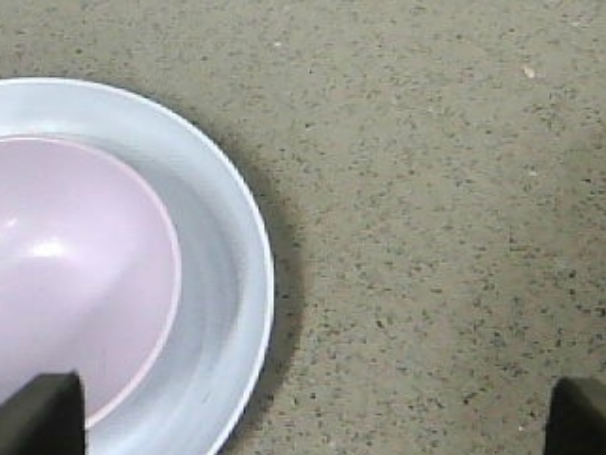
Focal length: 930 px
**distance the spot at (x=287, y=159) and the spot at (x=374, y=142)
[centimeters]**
Roughly 4.3cm

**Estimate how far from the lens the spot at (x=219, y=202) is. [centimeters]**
Roughly 41.0cm

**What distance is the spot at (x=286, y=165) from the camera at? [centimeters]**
Roughly 44.6cm

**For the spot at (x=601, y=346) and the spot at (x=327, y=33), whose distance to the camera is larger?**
The spot at (x=327, y=33)

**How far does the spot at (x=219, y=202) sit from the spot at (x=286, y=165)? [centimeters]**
Roughly 4.9cm

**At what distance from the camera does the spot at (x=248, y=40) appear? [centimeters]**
Roughly 48.6cm

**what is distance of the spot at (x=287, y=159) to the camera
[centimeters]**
Roughly 44.7cm

